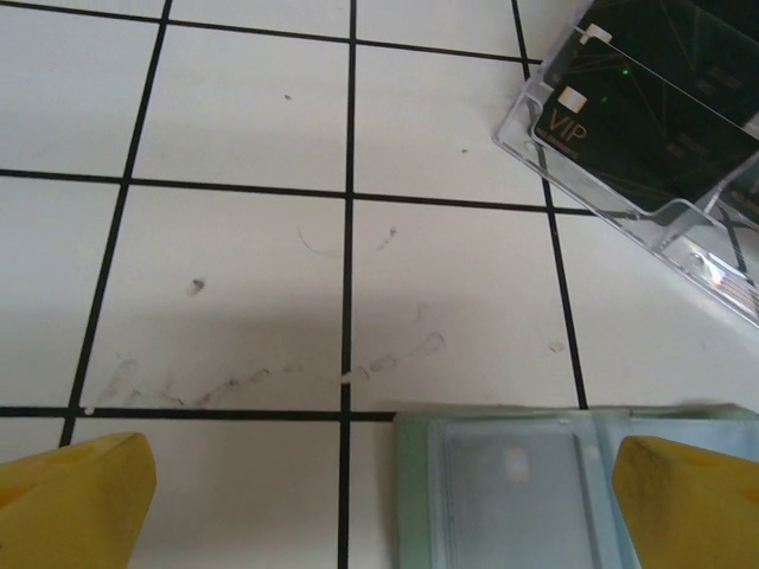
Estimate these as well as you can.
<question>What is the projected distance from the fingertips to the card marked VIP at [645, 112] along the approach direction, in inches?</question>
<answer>6.2 in</answer>
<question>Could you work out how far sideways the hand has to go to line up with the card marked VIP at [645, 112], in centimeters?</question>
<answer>Right: 12.0 cm</answer>
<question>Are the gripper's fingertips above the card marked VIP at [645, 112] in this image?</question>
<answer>No</answer>
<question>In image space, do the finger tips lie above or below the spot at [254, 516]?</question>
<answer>Above</answer>
